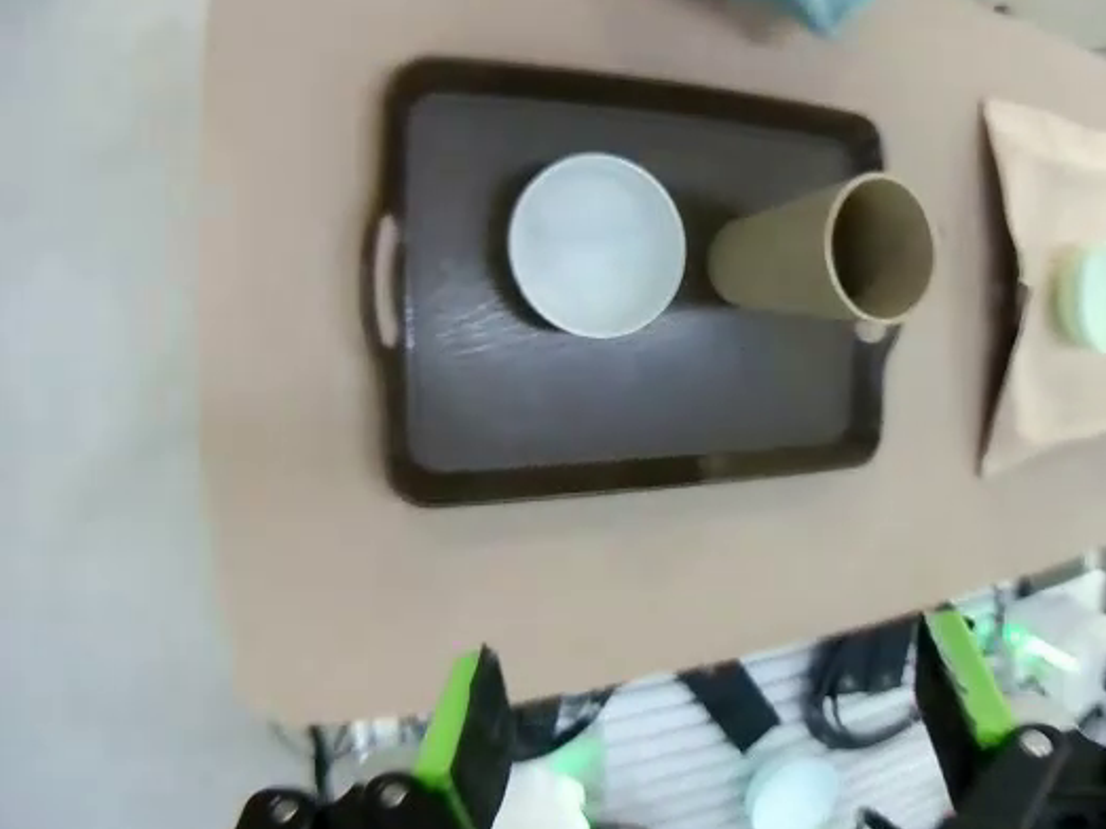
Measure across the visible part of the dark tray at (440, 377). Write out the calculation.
Real size ~ 30.8 cm
Edge pixels: (629, 79), (629, 489)
Size in the image = 489 - 79 = 410 px
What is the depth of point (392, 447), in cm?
48.2
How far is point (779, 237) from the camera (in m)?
0.48
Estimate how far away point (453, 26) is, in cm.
48.1
